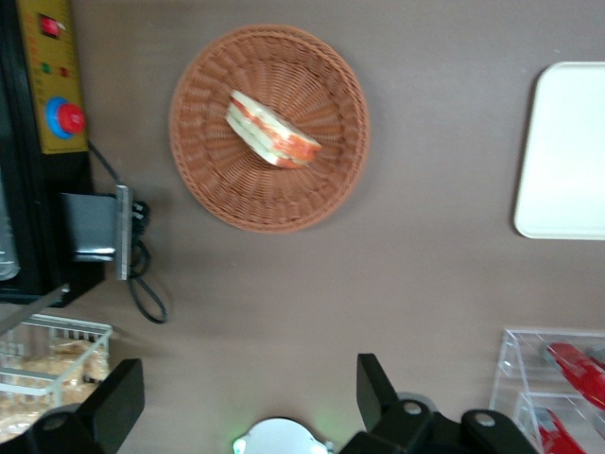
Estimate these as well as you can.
The distance between the camera and pixel (573, 26) comes out to 20.6 inches.
The range offset of pixel (514, 384) beyond pixel (80, 154) is 3.7 inches.
The z-distance from the camera to pixel (165, 377) is 28.2 inches.
The distance from the camera to pixel (410, 235) is 24.2 inches.
Seen from the camera, pixel (127, 308) lies further off than pixel (373, 42) by about 5.5 inches.
Measured point to point, pixel (514, 384) and pixel (165, 377) are 26.1 inches apart.
